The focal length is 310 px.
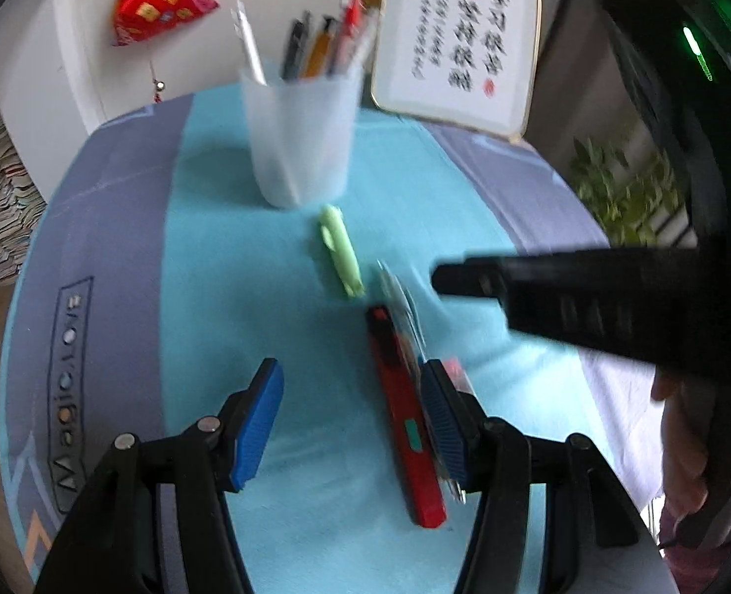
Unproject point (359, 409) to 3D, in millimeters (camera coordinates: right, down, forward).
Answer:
(-3, 55, 142)

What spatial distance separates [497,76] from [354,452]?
0.39 m

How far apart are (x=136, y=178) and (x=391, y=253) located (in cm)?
23.9

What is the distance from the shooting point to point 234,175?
0.703 feet

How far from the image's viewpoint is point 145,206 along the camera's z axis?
0.617ft

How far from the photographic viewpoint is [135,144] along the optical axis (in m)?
0.23

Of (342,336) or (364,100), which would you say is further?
(364,100)

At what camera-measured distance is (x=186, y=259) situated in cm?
17.0

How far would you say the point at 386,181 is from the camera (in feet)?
0.75

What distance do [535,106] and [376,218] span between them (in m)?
0.84

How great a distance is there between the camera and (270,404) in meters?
0.10

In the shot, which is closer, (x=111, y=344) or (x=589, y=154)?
(x=111, y=344)

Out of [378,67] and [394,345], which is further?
[378,67]

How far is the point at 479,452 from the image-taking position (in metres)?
0.07

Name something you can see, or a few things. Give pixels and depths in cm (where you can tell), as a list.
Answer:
- red utility knife [404, 420]: 13.5 cm
- green plant [622, 194]
- framed calligraphy board [453, 49]: 24.4 cm
- pale green highlighter [342, 250]: 17.5 cm
- clear pen [401, 302]
- red packet [156, 1]

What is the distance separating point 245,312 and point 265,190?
89 millimetres

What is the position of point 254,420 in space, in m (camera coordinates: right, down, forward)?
(-0.034, 0.038, 0.084)

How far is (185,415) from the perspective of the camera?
0.12m
